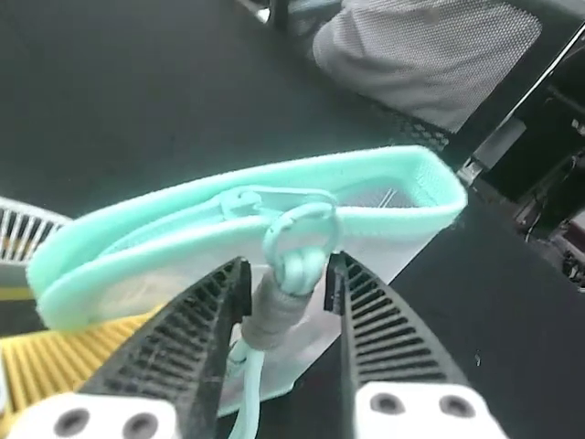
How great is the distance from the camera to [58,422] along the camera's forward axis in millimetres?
70

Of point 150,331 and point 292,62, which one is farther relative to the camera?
point 292,62

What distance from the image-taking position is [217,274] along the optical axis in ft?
0.395

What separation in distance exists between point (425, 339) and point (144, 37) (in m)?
0.524

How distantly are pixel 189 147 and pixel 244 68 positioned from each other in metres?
0.169

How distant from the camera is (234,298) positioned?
0.117m

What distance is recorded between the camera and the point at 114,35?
1.635 ft

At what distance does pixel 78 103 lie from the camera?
0.409 meters

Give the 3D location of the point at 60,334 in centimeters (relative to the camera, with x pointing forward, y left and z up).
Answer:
(12.6, 6.8, -3.7)

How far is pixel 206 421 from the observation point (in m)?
0.087

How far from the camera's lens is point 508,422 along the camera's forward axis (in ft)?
1.067

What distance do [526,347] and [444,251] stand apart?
11.1cm

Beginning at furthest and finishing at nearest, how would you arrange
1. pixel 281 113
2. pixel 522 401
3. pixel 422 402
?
pixel 281 113 > pixel 522 401 > pixel 422 402

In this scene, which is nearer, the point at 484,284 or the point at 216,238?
the point at 216,238

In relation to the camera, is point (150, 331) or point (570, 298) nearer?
point (150, 331)

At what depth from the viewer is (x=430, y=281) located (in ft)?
1.289

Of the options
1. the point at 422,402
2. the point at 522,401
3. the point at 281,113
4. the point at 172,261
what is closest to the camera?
the point at 422,402

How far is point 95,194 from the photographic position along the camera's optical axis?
1.136 ft

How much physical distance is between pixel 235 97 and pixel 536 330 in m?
0.395

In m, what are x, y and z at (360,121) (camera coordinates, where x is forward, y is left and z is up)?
(0.525, -0.093, 0.116)

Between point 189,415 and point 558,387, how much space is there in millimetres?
392

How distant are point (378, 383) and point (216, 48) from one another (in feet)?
1.741

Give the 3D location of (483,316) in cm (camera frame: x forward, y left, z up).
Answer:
(38.3, -18.1, -9.5)
